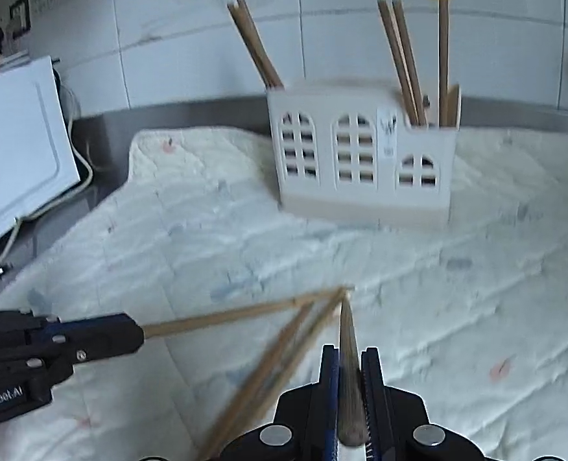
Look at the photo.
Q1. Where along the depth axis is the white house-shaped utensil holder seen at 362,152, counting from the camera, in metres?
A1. About 0.380 metres.

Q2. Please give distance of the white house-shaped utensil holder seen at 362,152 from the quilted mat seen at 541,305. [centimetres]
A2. The distance is about 21.8 centimetres.

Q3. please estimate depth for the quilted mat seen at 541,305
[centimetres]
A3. Around 26.6 centimetres.

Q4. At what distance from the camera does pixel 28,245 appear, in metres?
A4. It's about 0.561 metres away.

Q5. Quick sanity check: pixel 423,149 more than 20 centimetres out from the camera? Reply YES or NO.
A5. YES.

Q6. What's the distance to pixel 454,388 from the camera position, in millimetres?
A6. Roughly 218 millimetres from the viewpoint.

